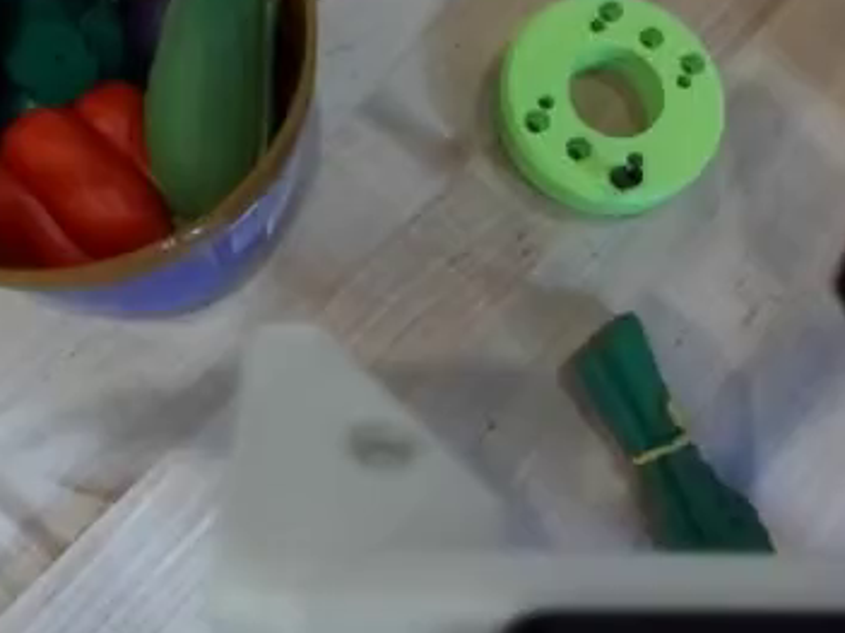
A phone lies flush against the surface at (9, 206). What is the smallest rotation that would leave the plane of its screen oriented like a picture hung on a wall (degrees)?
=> 62
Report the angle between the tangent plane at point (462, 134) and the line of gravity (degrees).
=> 90
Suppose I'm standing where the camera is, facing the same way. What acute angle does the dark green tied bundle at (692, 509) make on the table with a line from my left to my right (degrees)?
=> 61
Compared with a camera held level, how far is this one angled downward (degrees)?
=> 73
